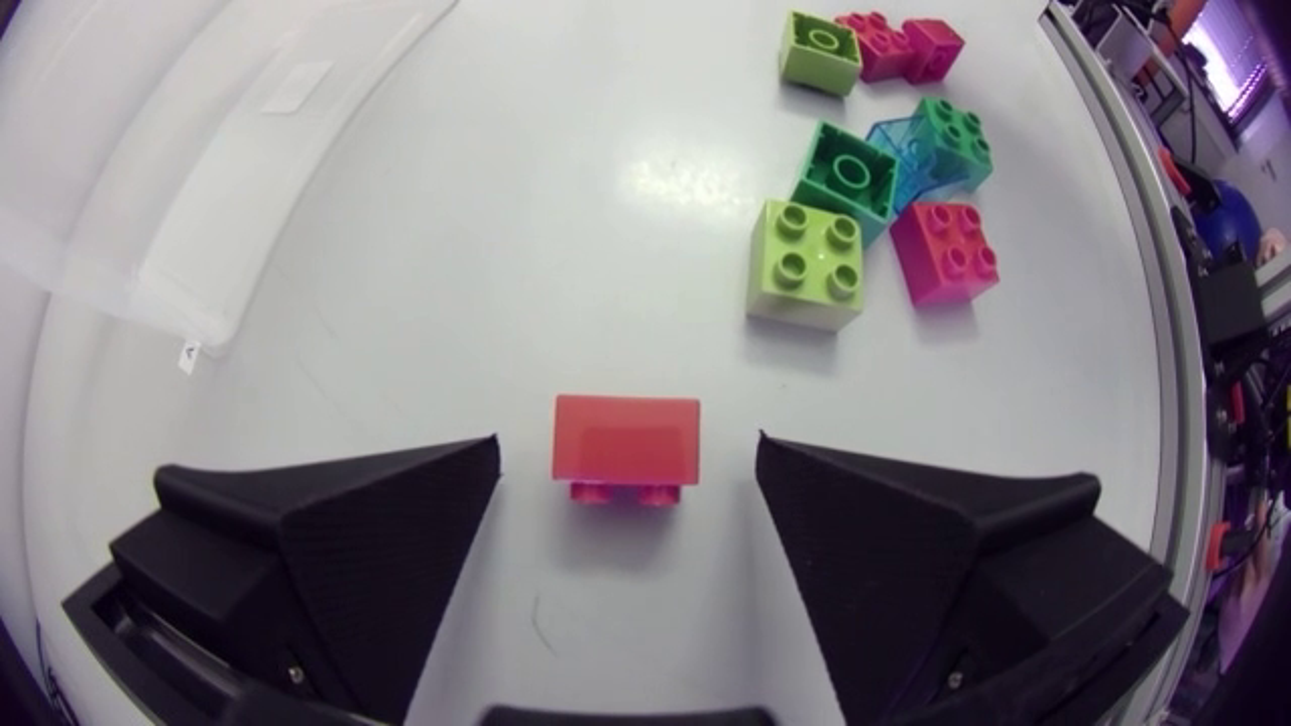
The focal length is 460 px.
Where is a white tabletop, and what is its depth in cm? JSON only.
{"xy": [507, 243], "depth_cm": 14.5}
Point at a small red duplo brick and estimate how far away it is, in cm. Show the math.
Position in the image: (628, 442)
Opposite edges: (554, 448), (699, 453)
Size in pixels = √((699 - 554)² + (453 - 448)²) = 145 px
Physical size ≈ 3.1 cm
Distance = focal length · physical size / size in pixels = 460 · 3.1 / 145 = 9.8 cm
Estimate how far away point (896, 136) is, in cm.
13.6
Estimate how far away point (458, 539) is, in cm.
8.4
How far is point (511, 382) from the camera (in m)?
0.131
